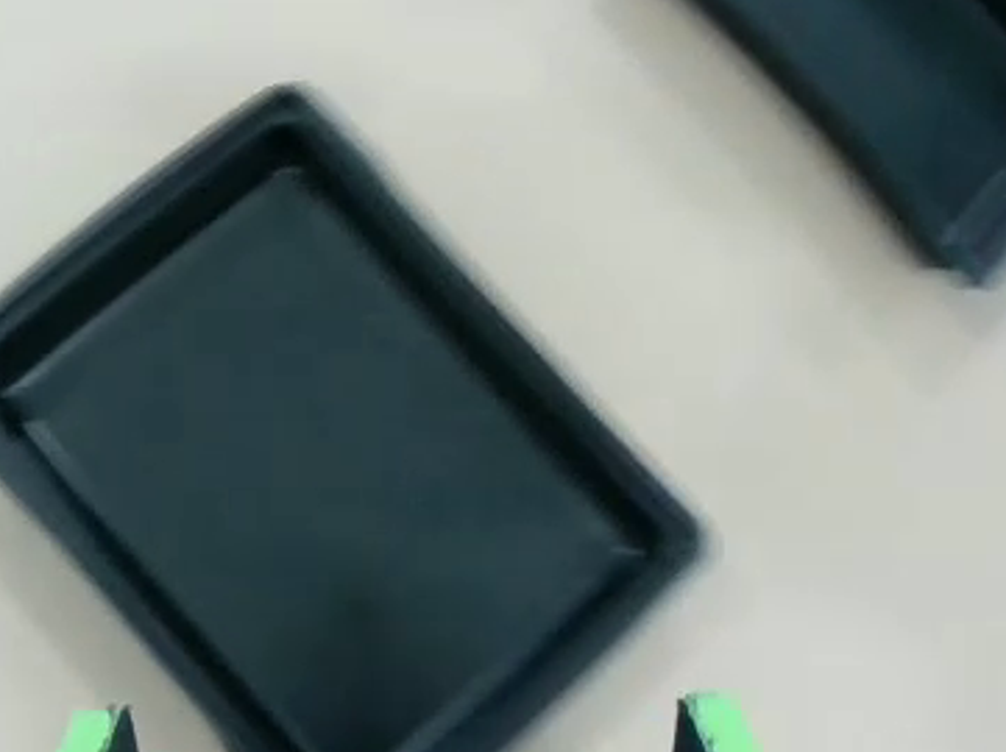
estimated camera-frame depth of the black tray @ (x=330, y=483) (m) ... 0.30
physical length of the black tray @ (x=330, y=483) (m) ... 0.18
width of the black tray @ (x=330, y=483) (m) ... 0.13
